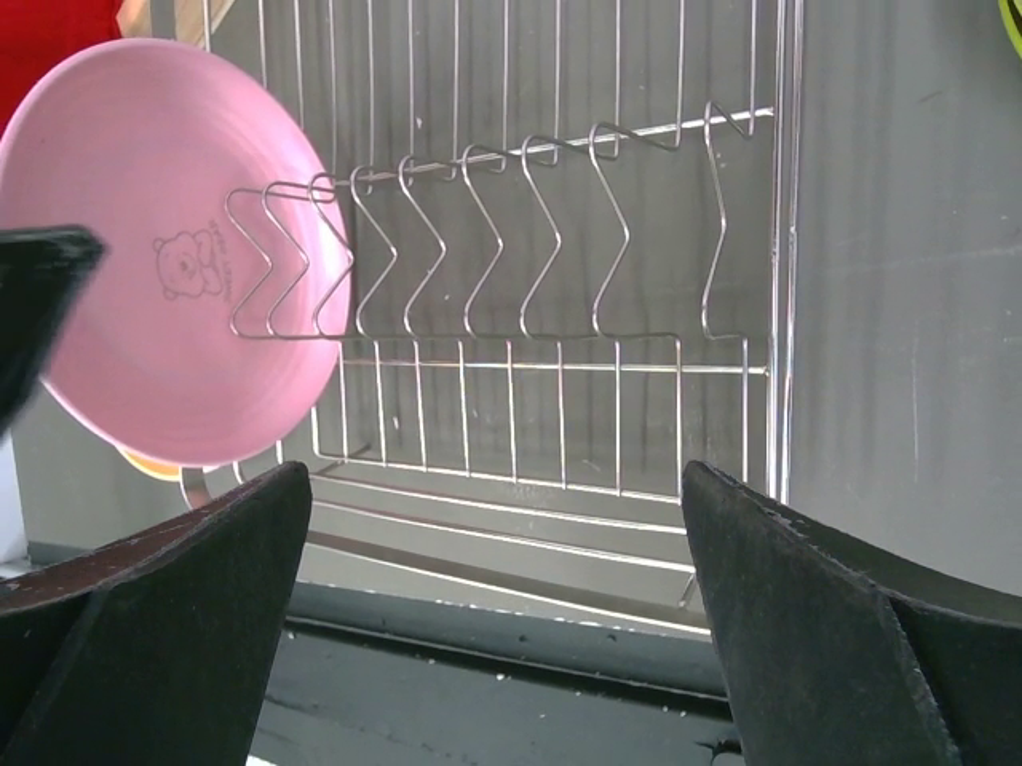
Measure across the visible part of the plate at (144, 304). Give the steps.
Real size: about 19.6 cm
Edge pixels: (120, 40), (238, 460)
Apparent size = sqrt((238 - 120)^2 + (460 - 40)^2) = 436 px
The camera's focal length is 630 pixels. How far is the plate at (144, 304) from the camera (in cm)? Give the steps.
Distance = focal length * real size / apparent size = 630 * 19.6 / 436 = 28.3 cm
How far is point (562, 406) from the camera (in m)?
0.35
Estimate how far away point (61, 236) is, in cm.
22.0
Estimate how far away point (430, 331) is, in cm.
38.7
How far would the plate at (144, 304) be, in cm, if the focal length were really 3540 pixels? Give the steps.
Distance = focal length * real size / apparent size = 3540 * 19.6 / 436 = 159.1 cm
